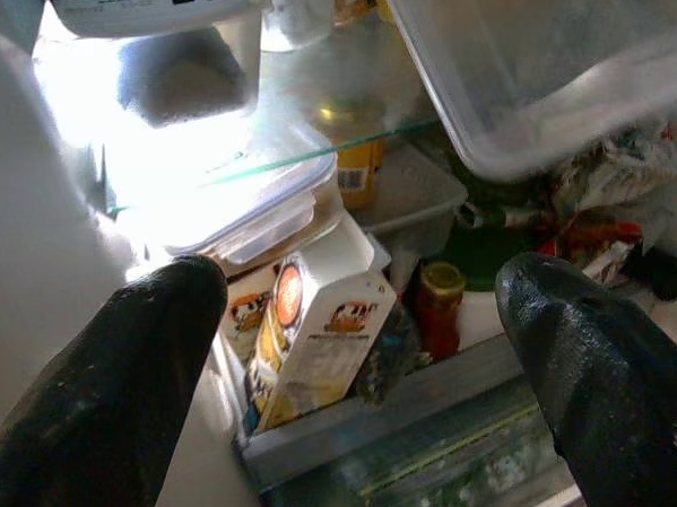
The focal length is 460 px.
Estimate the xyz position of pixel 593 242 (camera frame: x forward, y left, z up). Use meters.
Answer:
(0.432, -0.240, 0.010)

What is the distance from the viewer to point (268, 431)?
0.380m

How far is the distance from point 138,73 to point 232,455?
0.285 meters

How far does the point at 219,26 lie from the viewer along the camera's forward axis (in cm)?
21.7

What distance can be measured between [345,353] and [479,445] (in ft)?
0.721

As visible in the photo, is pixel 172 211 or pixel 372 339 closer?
pixel 172 211

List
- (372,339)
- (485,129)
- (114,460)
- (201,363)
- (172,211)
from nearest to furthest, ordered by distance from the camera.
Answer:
(114,460), (201,363), (485,129), (172,211), (372,339)

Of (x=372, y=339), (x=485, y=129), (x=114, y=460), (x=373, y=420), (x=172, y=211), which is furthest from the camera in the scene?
(x=373, y=420)

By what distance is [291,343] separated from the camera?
334mm

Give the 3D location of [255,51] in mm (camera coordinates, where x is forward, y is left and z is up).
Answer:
(240, 43, 106)

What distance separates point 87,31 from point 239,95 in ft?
0.280

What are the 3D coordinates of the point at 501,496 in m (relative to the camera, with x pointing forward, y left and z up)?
(0.440, -0.157, -0.235)

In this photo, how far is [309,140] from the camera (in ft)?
0.952

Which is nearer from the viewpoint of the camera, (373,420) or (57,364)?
(57,364)

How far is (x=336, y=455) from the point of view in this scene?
44.8cm

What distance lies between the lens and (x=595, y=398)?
0.219ft

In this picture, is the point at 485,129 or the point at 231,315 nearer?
the point at 485,129

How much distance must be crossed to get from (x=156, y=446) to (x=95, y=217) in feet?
0.570

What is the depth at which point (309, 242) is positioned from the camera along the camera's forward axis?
1.082 feet

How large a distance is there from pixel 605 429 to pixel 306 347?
11.20 inches

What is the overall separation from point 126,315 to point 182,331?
12 millimetres

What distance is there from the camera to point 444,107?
6.85 inches

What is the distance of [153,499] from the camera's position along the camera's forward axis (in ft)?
0.231
